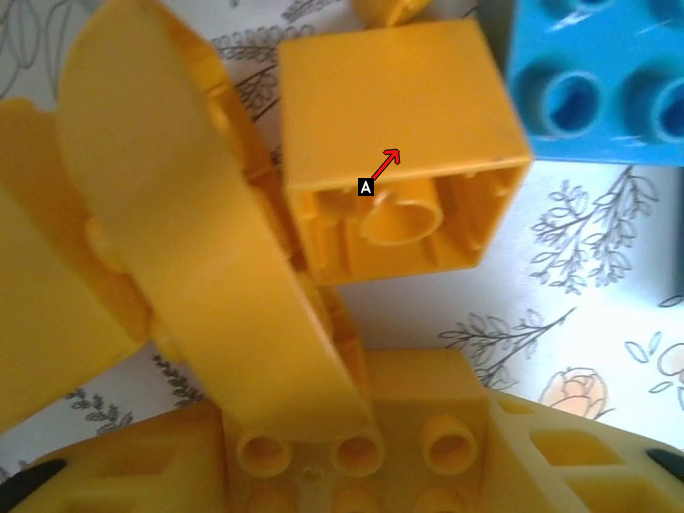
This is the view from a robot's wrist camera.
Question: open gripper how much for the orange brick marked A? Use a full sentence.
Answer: Side to side, the width of the orange brick marked A is about 3.1 cm.

